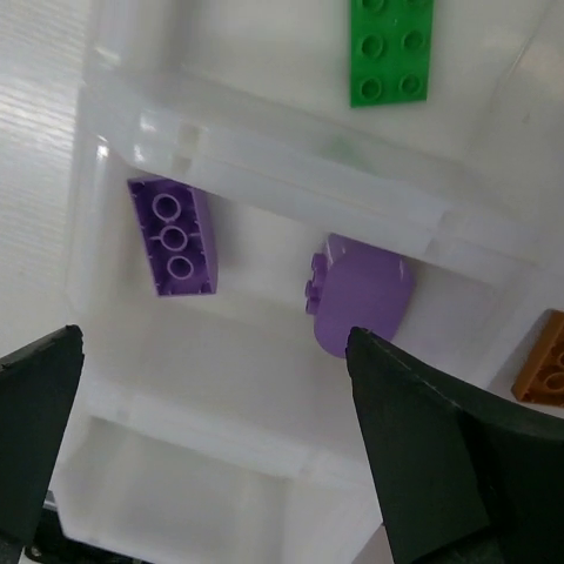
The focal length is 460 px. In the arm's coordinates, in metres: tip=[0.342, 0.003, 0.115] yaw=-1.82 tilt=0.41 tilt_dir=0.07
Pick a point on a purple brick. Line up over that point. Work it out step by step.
Purple brick: at (170, 208)
Where the gripper would land: (248, 222)
Offset right in the image ≈ -0.034 m
Offset up in the image ≈ 0.013 m
Image right, in the arm's axes = (cos(yaw), sin(yaw)) = (cos(-1.82), sin(-1.82)) = (-0.247, -0.969)
Image up, in the arm's axes = (-sin(yaw), cos(yaw)) = (0.969, -0.247)
Move = offset right × image right + offset up × image up = -0.034 × (-0.247, -0.969) + 0.013 × (0.969, -0.247) = (0.021, 0.030) m
Target = tip + move = (0.342, 0.003) + (0.021, 0.030) = (0.363, 0.033) m
Length of the move = √(0.021² + 0.030²) = 0.037 m
Already lined up (within 0.02 m)? 0.037 ≥ 0.02, so no
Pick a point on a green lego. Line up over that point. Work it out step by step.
Green lego: at (390, 29)
Where the gripper would land: (248, 222)
Offset right in the image ≈ 0.057 m
Offset up in the image ≈ 0.088 m
Image right, in the arm's axes = (cos(yaw), sin(yaw)) = (cos(-1.82), sin(-1.82)) = (-0.247, -0.969)
Image up, in the arm's axes = (-sin(yaw), cos(yaw)) = (0.969, -0.247)
Move = offset right × image right + offset up × image up = 0.057 × (-0.247, -0.969) + 0.088 × (0.969, -0.247) = (0.071, -0.077) m
Target = tip + move = (0.342, 0.003) + (0.071, -0.077) = (0.413, -0.074) m
Length of the move = √(0.071² + (-0.077)²) = 0.105 m
Already lined up (within 0.02 m)? 0.105 ≥ 0.02, so no
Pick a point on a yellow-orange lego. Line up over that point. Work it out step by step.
Yellow-orange lego: at (557, 375)
Where the gripper would land: (248, 222)
Offset right in the image ≈ 0.166 m
Offset up in the image ≈ -0.072 m
Image right, in the arm's axes = (cos(yaw), sin(yaw)) = (cos(-1.82), sin(-1.82)) = (-0.247, -0.969)
Image up, in the arm's axes = (-sin(yaw), cos(yaw)) = (0.969, -0.247)
Move = offset right × image right + offset up × image up = 0.166 × (-0.247, -0.969) + (-0.072) × (0.969, -0.247) = (-0.111, -0.143) m
Target = tip + move = (0.342, 0.003) + (-0.111, -0.143) = (0.231, -0.140) m
Length of the move = √((-0.111)² + (-0.143)²) = 0.181 m
Already lined up (within 0.02 m)? 0.181 ≥ 0.02, so no
